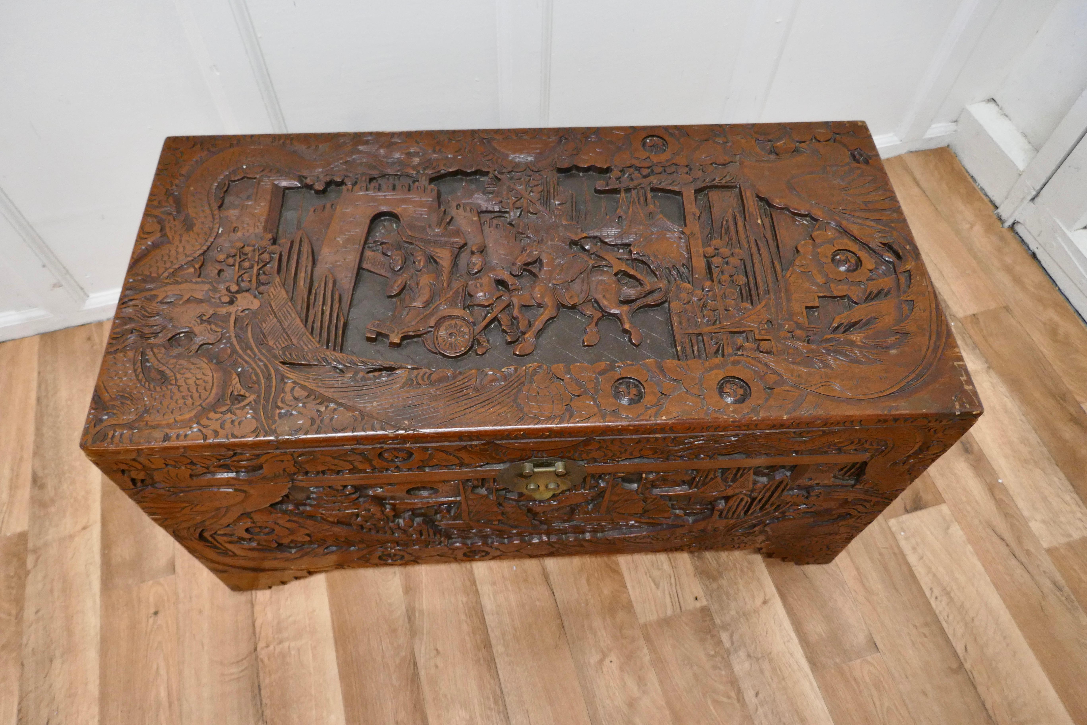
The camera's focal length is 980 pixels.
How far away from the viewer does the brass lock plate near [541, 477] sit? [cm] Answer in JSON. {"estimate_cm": 100.0}
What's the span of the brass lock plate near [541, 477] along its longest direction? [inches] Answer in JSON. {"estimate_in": 3.5}
